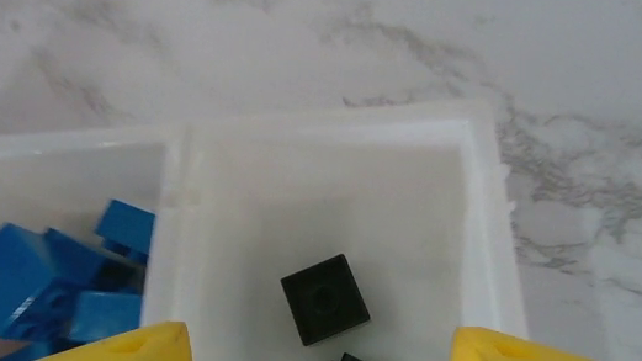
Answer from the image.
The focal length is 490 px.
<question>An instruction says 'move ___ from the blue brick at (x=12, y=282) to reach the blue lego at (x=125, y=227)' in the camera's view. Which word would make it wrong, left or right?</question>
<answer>Left</answer>
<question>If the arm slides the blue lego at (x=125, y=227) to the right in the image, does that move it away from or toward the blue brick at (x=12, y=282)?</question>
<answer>Away from</answer>
